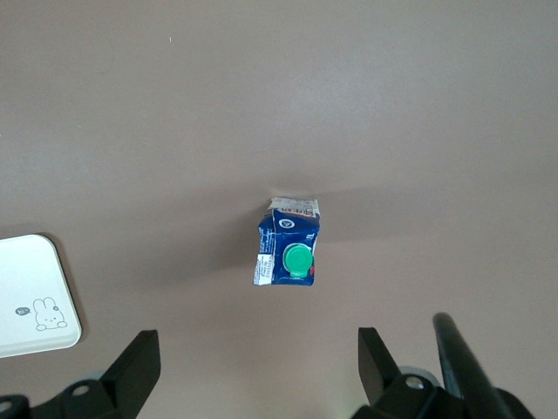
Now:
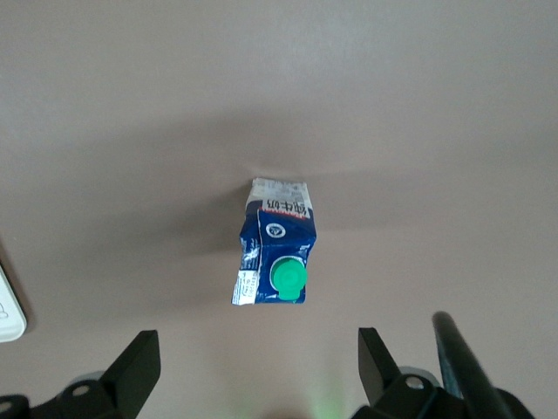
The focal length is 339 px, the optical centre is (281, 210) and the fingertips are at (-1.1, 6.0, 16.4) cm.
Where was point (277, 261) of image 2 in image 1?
[288, 247]
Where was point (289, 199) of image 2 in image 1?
[300, 208]
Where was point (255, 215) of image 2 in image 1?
[270, 214]
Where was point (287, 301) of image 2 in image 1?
[297, 281]
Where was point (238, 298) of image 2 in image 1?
[258, 279]
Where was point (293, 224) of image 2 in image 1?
[301, 220]
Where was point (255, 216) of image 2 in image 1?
[271, 215]
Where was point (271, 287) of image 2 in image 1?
[284, 268]
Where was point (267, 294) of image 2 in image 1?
[281, 275]
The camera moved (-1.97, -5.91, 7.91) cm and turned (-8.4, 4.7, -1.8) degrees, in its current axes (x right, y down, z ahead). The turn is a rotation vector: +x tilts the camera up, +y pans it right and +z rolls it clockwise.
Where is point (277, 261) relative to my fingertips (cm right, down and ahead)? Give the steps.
In image 1: (288, 247)
Lens distortion: small
Corrected for the turn = (288, 247) rotated by (8.4, -4.7, 1.8) degrees = (260, 197)
Disparity in y = 197 − 261 = -64 px
Pixels from centre = 197 − 210 = -13 px
Depth = (focal length × move down − pixels from centre × move ahead) ÷ disparity = (339 × (-5.91) − (-13) × 7.91) ÷ (-64) = (-2003.49 − (-102.83)) ÷ (-64) = -1900.66 ÷ (-64) = 29.7 cm
Right of the camera = (x − centre x) × depth ÷ focal length = (277 − 281) × 29.7 ÷ 339 = -0.4 cm
Down from the camera = (y − centre y) × depth ÷ focal length = (261 − 210) × 29.7 ÷ 339 = 4.5 cm
Offset = (right, down, depth) − fingertips = (-0.4, 4.5, 29.7) − (-1.1, 6.0, 16.4) = (0.7, -1.5, 13.3) cm
Would closing now pinch that exact spot? no
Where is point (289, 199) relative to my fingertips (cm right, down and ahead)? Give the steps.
In image 1: (300, 208)
Lens distortion: small
Corrected for the turn = (300, 208) rotated by (8.4, -4.7, 1.8) degrees = (273, 158)
Disparity in y = 158 − 199 = -41 px
Pixels from centre = 158 − 210 = -52 px
Depth = (focal length × move down − pixels from centre × move ahead) ÷ disparity = (339 × (-5.91) − (-52) × 7.91) ÷ (-41) = (-2003.49 − (-411.32)) ÷ (-41) = -1592.17 ÷ (-41) = 38.8 cm
Right of the camera = (x − centre x) × depth ÷ focal length = (289 − 281) × 38.8 ÷ 339 = 0.9 cm
Down from the camera = (y − centre y) × depth ÷ focal length = (199 − 210) × 38.8 ÷ 339 = -1.3 cm
Offset = (right, down, depth) − fingertips = (0.9, -1.3, 38.8) − (-1.1, 6.0, 16.4) = (2.0, -7.3, 22.4) cm
Would closing now pinch that exact spot? no
